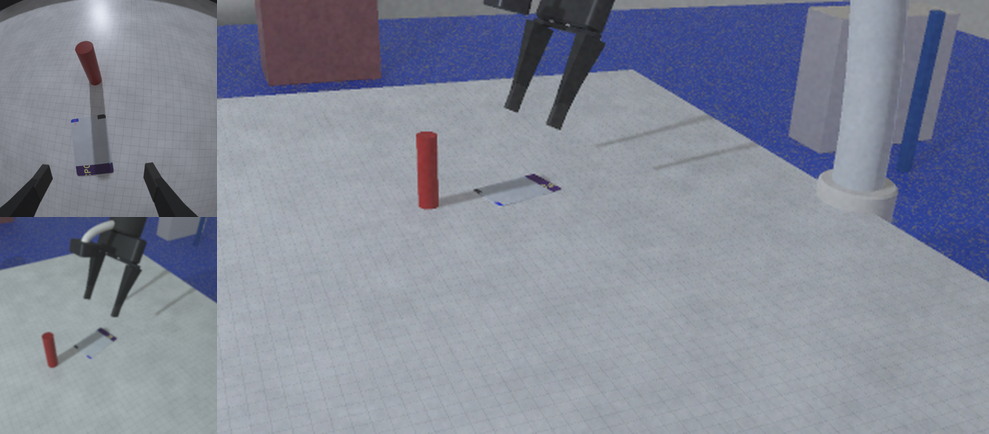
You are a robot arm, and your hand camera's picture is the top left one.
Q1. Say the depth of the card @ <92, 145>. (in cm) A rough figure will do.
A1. Around 18 cm.

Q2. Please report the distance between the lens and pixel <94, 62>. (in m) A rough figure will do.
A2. Pixel <94, 62> sits about 0.16 m away.

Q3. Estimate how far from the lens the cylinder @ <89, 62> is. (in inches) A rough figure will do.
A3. About 6 in from the camera.

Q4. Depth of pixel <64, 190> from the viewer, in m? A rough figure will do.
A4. 0.17 m or so.

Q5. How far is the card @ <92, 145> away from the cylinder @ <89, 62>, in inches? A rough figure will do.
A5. Somewhere around 4 in.

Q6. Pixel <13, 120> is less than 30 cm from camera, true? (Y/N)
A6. Y

